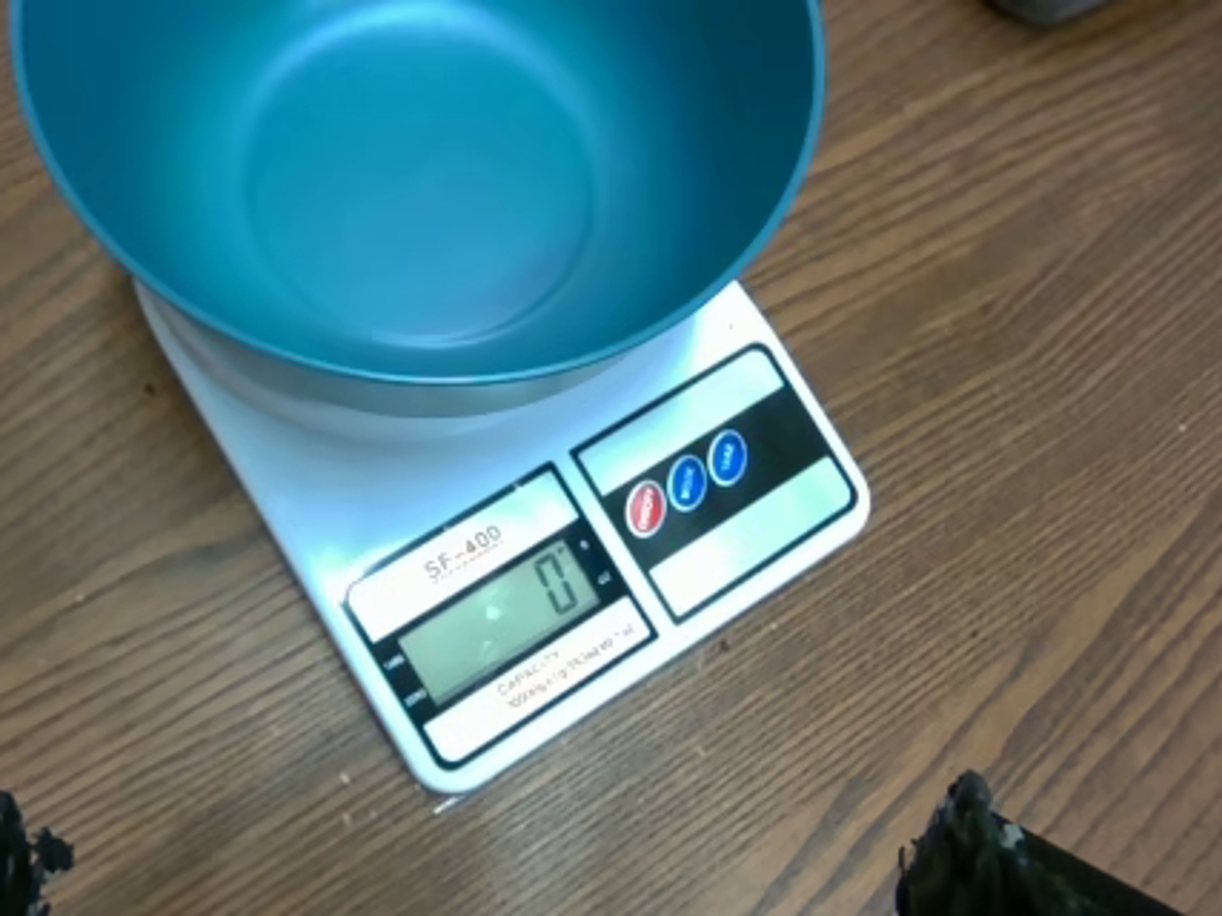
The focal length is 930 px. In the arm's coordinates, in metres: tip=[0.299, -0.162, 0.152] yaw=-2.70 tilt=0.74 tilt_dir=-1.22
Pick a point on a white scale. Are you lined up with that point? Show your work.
White scale: at (528, 545)
Where the gripper would land if lowered straight down: (431, 811)
Gap right in the picture ≈ 0.023 m
Gap up in the picture ≈ 0.068 m
Picture right, in the arm's axes = (cos(yaw), sin(yaw)) = (cos(-2.70), sin(-2.70)) = (-0.904, -0.427)
Picture up, in the arm's axes = (-sin(yaw), cos(yaw)) = (0.427, -0.904)
Move = gap right × picture right + gap up × picture up = 0.023 × (-0.904, -0.427) + 0.068 × (0.427, -0.904) = (0.008, -0.071) m
New position = tip + move = (0.299, -0.162) + (0.008, -0.071) = (0.307, -0.233) m
Length of the move = √(0.008² + (-0.071)²) = 0.071 m
Lined up (within 0.02 m)? 0.071 ≥ 0.02, so no
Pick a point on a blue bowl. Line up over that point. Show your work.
Blue bowl: at (439, 190)
Where the gripper would land if lowered straight down: (431, 811)
Gap right in the picture ≈ -0.004 m
Gap up in the picture ≈ 0.159 m
Picture right, in the arm's axes = (cos(yaw), sin(yaw)) = (cos(-2.70), sin(-2.70)) = (-0.904, -0.427)
Picture up, in the arm's axes = (-sin(yaw), cos(yaw)) = (0.427, -0.904)
Move = gap right × picture right + gap up × picture up = -0.004 × (-0.904, -0.427) + 0.159 × (0.427, -0.904) = (0.072, -0.142) m
New position = tip + move = (0.299, -0.162) + (0.072, -0.142) = (0.371, -0.304) m
Length of the move = √(0.072² + (-0.142)²) = 0.159 m
Lined up already (within 0.02 m)? 0.159 ≥ 0.02, so no
